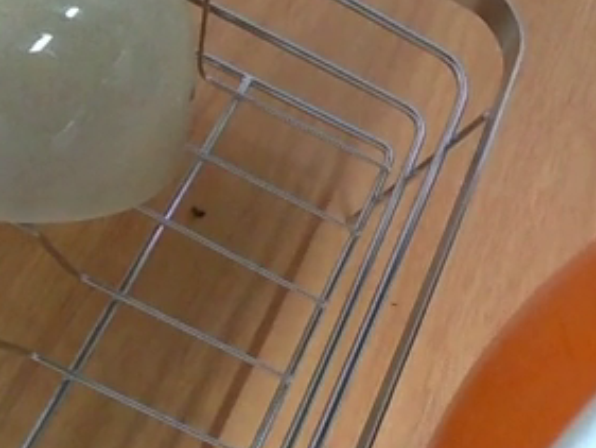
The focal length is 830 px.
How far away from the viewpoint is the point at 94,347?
0.299m

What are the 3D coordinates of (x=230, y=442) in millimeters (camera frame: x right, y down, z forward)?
(-23, 76, 295)

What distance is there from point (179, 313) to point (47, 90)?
0.403 feet

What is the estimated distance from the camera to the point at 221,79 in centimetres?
35.4

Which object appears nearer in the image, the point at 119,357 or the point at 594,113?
the point at 119,357

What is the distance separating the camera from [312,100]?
358mm

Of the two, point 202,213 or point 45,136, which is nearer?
point 45,136

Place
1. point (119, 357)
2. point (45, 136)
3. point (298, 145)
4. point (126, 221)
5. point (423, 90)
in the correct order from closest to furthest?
point (45, 136) < point (119, 357) < point (126, 221) < point (298, 145) < point (423, 90)

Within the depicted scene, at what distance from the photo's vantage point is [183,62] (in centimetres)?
23.9

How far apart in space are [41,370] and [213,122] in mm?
117

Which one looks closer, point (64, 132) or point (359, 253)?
point (64, 132)

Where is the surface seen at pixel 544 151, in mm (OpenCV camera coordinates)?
(113, -33, 371)

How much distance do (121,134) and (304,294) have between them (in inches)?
4.63

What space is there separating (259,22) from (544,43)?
0.460ft

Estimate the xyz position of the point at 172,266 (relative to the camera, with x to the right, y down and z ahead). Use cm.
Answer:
(-4.6, 1.6, 31.7)

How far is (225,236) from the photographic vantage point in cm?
32.6

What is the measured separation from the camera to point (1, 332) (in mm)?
297

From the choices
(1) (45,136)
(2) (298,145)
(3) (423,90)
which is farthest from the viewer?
(3) (423,90)

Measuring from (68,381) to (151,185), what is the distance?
0.281 ft

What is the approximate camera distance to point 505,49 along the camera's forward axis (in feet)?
0.834

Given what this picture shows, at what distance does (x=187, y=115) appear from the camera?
0.248 meters

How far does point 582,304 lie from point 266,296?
25.8 cm

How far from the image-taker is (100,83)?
21.4 cm
